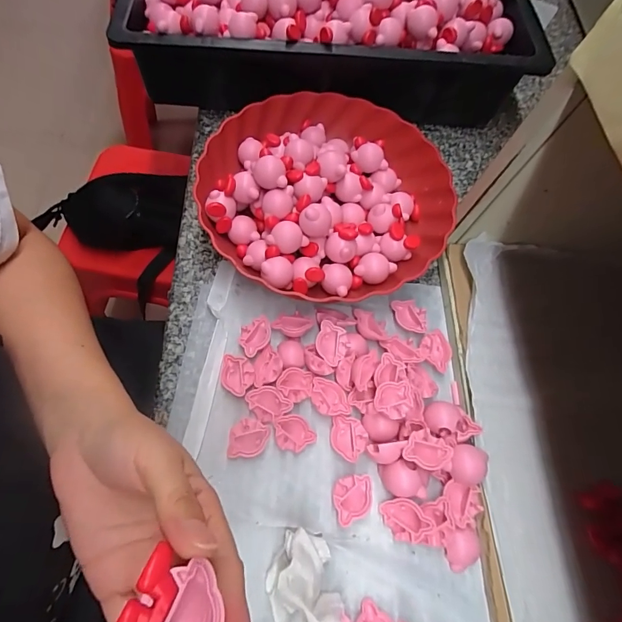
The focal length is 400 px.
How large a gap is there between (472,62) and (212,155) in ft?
0.902

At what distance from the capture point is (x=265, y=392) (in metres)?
0.328

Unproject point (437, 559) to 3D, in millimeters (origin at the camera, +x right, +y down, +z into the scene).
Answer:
(90, 182, 316)

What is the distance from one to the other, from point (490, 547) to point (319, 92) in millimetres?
445

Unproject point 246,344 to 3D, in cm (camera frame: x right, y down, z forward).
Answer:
(-5.8, 2.8, 34.2)

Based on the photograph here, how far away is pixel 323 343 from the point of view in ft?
1.150

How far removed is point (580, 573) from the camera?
311 mm

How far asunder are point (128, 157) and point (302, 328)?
2.123 feet

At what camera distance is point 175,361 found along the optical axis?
34.0 cm

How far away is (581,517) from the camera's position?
320mm

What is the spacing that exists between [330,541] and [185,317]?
21.5 centimetres

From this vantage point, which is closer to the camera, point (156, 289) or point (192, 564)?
point (192, 564)

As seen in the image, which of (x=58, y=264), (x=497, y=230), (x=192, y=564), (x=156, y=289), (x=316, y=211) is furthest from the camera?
(x=156, y=289)

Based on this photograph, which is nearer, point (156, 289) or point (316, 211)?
point (316, 211)

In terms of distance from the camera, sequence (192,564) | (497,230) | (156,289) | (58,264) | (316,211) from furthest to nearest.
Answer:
1. (156,289)
2. (497,230)
3. (316,211)
4. (58,264)
5. (192,564)

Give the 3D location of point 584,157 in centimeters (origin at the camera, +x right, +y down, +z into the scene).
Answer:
(18.9, -10.9, 29.8)

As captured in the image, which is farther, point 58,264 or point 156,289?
point 156,289

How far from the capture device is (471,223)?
1.217 ft

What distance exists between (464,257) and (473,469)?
0.610 ft

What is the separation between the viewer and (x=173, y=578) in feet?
0.456

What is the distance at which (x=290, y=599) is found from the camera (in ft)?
0.858

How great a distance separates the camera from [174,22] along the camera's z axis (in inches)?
14.92

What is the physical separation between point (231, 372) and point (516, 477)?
0.767 ft
